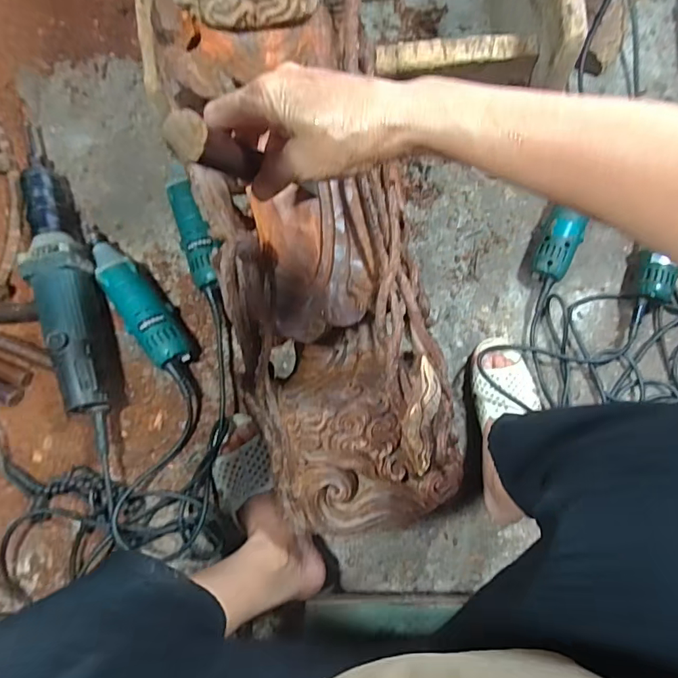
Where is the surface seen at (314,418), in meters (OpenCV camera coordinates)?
(-0.019, 0.077, 0.442)

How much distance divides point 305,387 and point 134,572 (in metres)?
0.20

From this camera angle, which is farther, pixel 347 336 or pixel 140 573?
pixel 347 336

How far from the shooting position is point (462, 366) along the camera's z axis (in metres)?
0.63

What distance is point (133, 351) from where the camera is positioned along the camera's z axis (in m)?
0.68

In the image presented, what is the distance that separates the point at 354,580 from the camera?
60.2 cm

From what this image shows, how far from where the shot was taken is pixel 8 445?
2.237ft

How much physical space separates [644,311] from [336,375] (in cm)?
44.4

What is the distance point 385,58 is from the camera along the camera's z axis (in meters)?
0.54

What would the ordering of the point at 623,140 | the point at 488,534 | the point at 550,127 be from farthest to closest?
the point at 488,534 → the point at 550,127 → the point at 623,140

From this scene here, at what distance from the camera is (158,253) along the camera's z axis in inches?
28.15

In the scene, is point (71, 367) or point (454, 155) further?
point (71, 367)

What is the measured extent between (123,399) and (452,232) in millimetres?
507

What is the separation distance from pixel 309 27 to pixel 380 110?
0.23 m

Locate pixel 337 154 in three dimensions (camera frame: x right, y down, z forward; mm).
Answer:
(3, -106, 290)

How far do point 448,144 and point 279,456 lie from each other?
1.099ft

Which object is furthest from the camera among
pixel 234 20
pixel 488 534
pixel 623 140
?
pixel 488 534

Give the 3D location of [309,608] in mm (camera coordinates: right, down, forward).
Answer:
(-31, 320, 535)

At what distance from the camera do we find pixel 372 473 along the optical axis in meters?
0.45

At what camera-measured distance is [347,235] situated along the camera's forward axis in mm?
457

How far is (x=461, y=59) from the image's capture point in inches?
20.73

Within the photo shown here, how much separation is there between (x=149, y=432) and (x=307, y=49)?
497mm

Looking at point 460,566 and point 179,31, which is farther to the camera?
point 460,566
